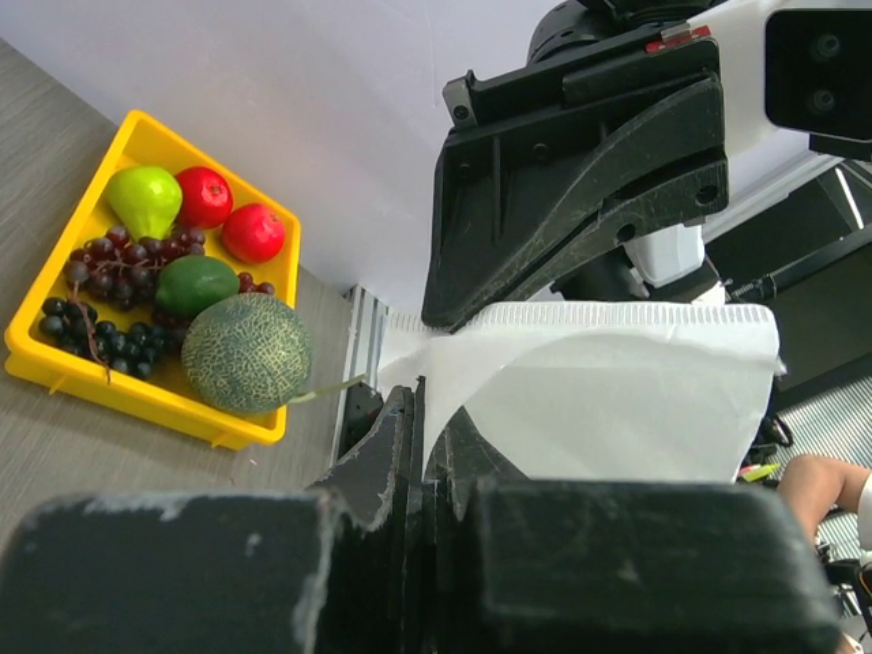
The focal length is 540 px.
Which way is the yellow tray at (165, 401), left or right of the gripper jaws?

Left.

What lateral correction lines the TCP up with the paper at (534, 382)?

Right: 35 millimetres.

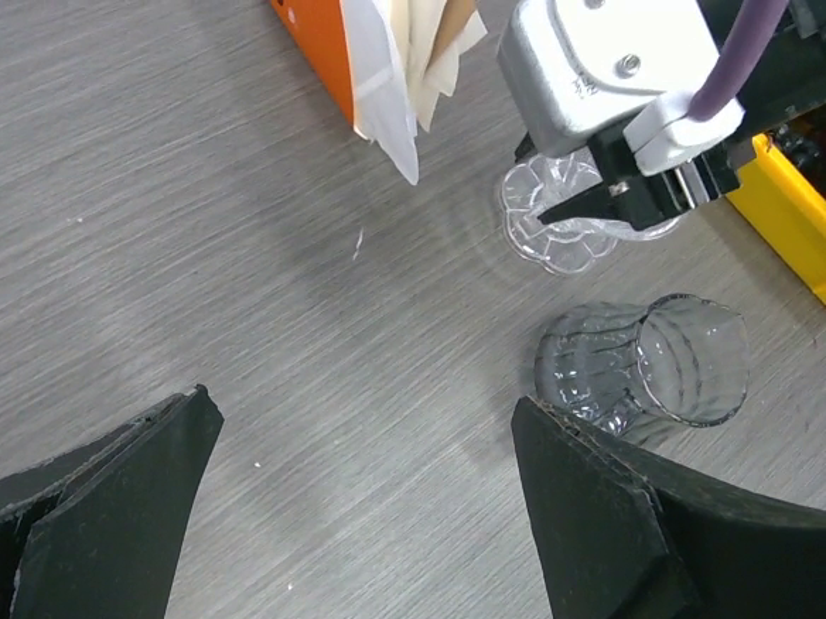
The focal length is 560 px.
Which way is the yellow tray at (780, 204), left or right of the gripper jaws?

Right.

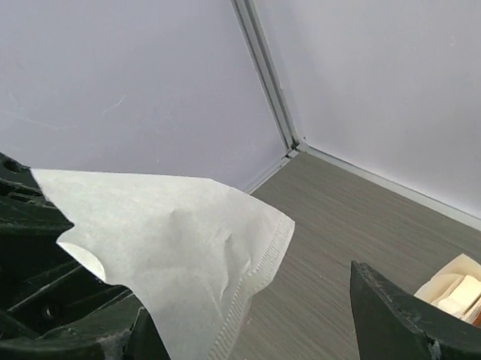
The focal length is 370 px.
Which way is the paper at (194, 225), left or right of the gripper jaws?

Left.

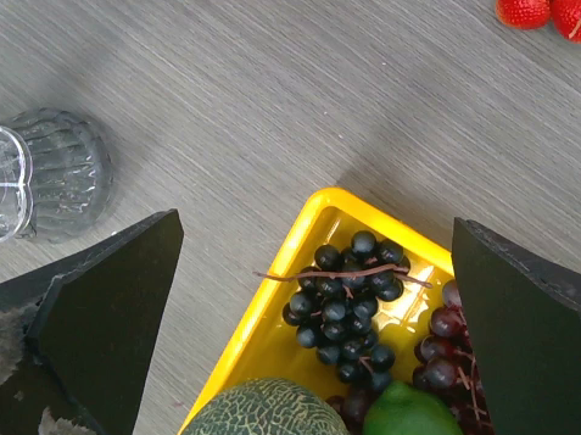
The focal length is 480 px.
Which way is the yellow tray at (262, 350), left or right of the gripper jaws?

Left.

